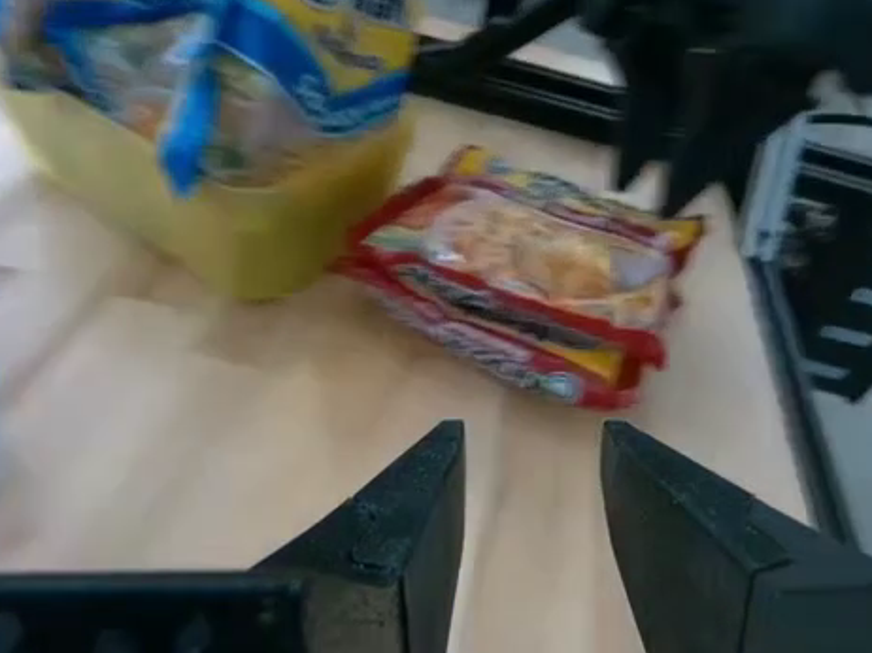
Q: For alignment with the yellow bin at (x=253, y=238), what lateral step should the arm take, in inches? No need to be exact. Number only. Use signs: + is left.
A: 4
